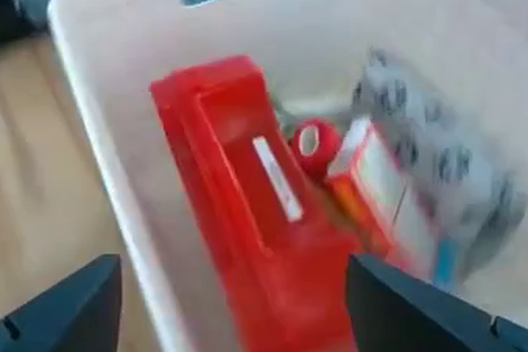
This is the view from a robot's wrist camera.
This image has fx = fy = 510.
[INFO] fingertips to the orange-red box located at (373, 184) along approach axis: 239 mm
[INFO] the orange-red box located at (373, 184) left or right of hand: right
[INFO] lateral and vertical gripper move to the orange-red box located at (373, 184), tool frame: right by 111 mm / down by 59 mm
